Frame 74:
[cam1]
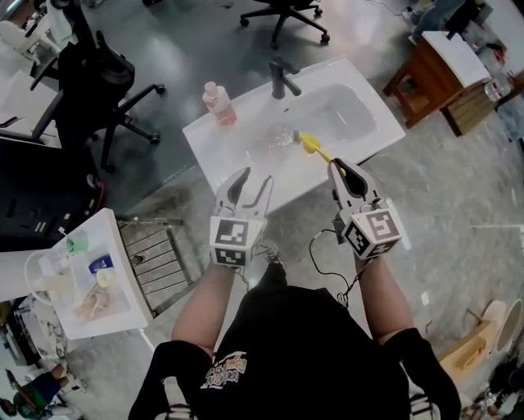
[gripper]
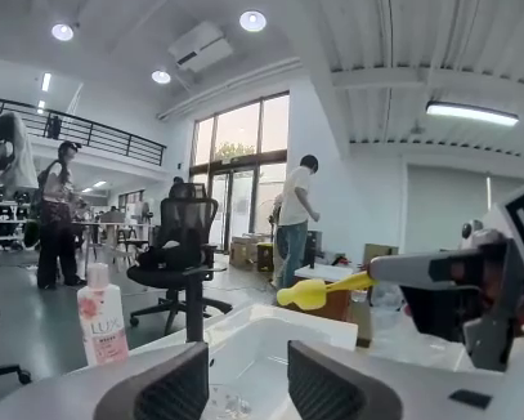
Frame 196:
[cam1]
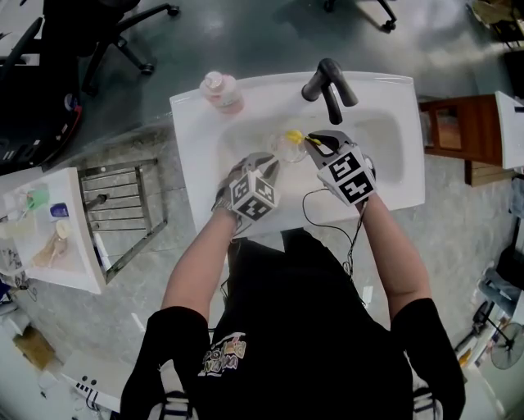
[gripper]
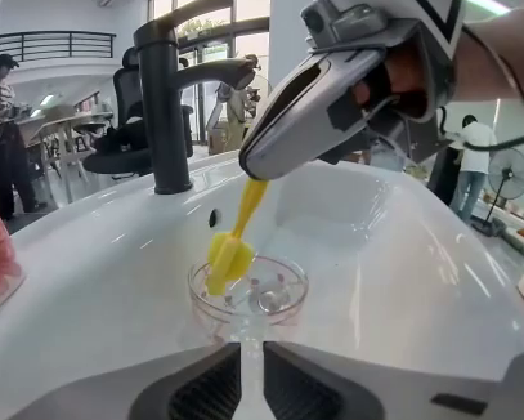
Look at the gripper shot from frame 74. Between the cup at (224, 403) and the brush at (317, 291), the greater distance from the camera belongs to the cup.
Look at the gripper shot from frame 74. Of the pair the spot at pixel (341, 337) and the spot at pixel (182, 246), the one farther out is the spot at pixel (182, 246).
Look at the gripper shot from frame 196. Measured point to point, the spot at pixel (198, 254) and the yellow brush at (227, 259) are 0.05 m apart.
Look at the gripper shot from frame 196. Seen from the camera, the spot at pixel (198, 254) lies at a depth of 0.18 m.
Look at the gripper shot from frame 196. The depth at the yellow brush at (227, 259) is 0.15 m.
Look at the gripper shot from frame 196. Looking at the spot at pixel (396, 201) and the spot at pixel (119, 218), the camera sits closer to the spot at pixel (119, 218).
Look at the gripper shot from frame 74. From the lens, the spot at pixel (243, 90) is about 4.68 m away.
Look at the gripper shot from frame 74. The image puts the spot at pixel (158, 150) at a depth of 5.82 m.
